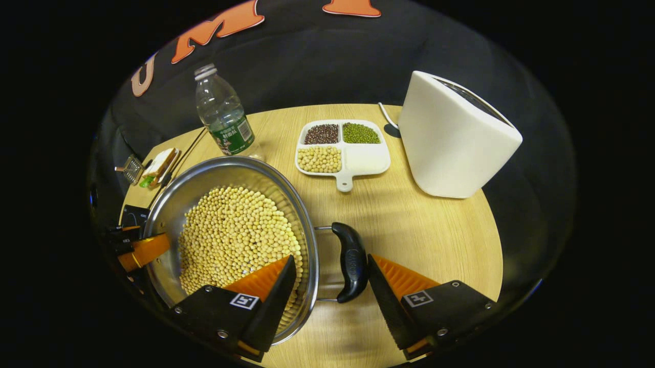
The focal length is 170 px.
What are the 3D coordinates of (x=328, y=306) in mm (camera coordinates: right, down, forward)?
(0, 156, 143)

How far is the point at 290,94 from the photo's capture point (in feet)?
1.329

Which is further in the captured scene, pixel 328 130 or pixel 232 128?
pixel 328 130

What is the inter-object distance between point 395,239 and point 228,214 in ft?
0.765

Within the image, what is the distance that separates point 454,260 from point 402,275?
13.9 centimetres

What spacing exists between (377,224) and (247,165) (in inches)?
7.35

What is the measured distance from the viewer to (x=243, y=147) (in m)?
0.220

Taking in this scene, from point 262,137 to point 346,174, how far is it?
0.771 feet

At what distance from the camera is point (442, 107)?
136 millimetres

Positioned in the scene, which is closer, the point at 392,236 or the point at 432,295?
the point at 432,295

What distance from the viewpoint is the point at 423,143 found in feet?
0.646

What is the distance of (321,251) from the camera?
18.5cm

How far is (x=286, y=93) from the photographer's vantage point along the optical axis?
1.313ft

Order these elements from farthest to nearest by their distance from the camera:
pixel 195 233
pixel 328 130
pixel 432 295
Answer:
pixel 328 130 → pixel 195 233 → pixel 432 295

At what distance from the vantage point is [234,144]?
20.5 cm

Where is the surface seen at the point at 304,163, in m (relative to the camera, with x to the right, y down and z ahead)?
(-0.037, -0.041, 0.241)

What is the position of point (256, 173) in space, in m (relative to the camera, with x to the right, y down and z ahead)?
(-0.090, -0.021, 0.189)

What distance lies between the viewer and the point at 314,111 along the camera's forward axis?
1.293 ft

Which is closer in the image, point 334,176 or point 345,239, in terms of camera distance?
point 345,239

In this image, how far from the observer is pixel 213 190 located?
0.215 m

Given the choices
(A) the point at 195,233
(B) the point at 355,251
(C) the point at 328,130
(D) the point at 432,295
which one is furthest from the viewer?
(C) the point at 328,130

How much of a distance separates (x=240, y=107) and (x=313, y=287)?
0.257 meters
